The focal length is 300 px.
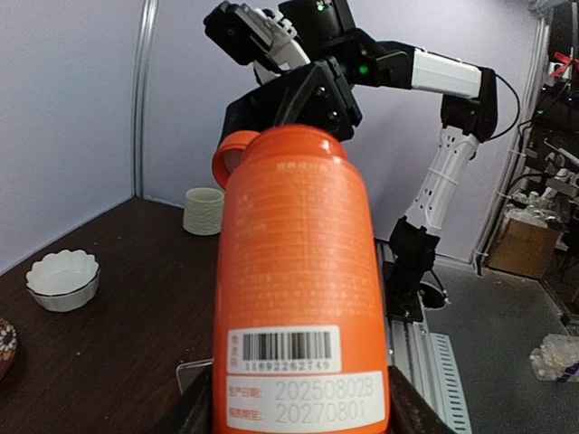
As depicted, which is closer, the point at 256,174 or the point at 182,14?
the point at 256,174

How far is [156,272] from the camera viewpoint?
524 millimetres

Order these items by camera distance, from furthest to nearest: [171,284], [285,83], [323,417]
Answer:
[171,284] → [285,83] → [323,417]

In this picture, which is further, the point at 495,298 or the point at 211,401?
the point at 495,298

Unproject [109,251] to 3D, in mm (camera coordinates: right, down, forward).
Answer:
(-392, 53, 548)

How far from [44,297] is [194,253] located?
31.9 centimetres

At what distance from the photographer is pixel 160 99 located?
2.487 feet

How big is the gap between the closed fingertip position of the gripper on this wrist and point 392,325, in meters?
0.453

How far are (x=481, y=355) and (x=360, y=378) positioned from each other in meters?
0.520

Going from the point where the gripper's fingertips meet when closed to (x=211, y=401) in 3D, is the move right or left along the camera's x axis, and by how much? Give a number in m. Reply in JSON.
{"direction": "left", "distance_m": 0.026}

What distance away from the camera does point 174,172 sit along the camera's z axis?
2.733ft

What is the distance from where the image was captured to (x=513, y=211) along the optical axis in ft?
2.206

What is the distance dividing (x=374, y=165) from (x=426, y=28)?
36.8 cm

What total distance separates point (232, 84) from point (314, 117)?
59.1cm

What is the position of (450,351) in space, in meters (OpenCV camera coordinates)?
(0.259, 0.213, 0.447)

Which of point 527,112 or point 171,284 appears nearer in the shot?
point 171,284

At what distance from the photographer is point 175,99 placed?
0.750m

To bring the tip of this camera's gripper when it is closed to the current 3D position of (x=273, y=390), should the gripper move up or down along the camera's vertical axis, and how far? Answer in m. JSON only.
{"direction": "up", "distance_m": 0.017}

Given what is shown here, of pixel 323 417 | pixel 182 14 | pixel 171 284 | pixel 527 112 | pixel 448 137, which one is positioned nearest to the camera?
pixel 323 417

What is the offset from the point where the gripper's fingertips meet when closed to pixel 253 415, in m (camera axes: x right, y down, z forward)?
(-0.011, -0.011, -0.034)

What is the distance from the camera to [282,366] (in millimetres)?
62

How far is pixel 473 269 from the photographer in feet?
2.397

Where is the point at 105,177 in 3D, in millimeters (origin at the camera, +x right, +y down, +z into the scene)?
(-523, -133, 709)

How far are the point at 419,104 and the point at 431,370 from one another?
57.4cm

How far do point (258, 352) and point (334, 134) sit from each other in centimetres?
19.3

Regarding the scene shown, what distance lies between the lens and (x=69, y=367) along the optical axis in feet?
0.966

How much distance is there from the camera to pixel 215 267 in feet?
1.892
